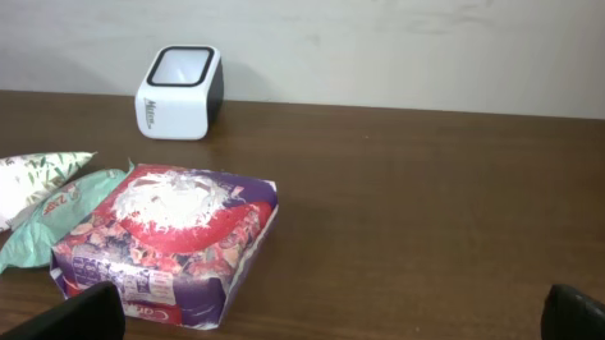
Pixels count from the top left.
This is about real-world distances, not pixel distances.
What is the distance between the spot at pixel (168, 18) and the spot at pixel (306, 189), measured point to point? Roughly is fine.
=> 351 millimeters
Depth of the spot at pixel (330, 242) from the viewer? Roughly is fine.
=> 369 millimeters
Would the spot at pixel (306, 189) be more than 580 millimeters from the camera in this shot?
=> No
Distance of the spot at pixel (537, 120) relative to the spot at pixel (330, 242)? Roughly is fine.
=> 401 millimeters
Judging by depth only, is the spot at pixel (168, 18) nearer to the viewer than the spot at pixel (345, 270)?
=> No
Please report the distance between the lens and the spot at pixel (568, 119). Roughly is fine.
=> 579 millimeters
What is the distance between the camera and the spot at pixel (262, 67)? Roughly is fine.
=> 618 millimeters
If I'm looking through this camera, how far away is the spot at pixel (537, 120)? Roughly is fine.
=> 576 millimeters
